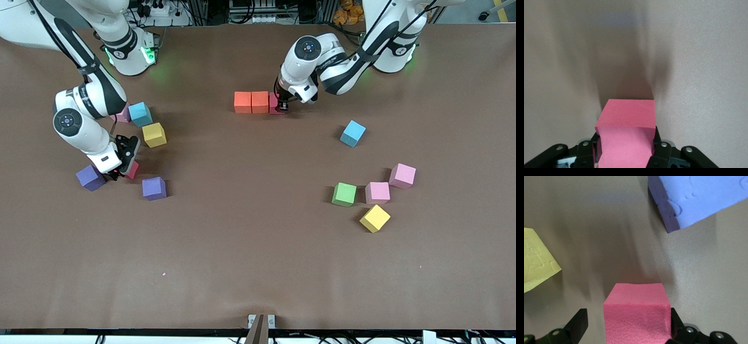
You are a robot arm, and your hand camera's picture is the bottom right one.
Q: State the lateral offset of the red block at pixel 637,313 with respect to the gripper tips. No need to be exact. Don't use digits.
A: Eleven millimetres right
